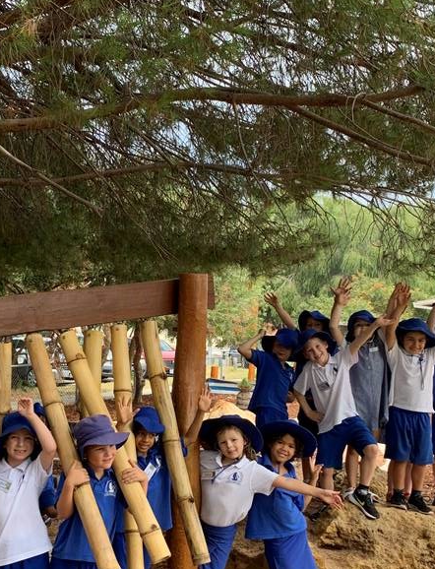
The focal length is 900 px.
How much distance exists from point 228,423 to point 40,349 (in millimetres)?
1154

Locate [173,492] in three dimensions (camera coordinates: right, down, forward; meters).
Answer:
(-0.23, 1.11, 4.72)

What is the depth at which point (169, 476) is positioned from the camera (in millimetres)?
4794

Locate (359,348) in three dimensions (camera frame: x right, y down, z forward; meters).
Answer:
(0.95, 0.44, 6.07)

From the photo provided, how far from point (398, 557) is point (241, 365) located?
32964mm

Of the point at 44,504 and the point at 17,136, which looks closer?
the point at 44,504

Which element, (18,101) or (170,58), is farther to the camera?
(18,101)

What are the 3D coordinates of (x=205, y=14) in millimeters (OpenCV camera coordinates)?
(-69, -1391, 4785)

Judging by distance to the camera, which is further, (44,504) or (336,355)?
(336,355)

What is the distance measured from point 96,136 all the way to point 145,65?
200 centimetres

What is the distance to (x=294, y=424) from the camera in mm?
5043

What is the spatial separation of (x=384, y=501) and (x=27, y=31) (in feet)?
13.3

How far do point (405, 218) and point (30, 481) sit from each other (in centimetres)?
350

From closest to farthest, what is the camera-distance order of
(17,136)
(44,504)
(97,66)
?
(44,504)
(97,66)
(17,136)

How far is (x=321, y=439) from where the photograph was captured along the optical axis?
5.84 meters

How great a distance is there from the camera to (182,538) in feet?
15.9

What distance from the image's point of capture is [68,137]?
688cm

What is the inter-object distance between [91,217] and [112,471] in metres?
3.68

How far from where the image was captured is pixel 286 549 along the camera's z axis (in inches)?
193

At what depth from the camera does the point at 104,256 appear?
27.8ft

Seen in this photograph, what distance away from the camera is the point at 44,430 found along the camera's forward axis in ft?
13.5

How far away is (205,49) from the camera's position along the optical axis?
4.73 meters

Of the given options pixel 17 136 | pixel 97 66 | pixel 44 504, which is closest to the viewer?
pixel 44 504
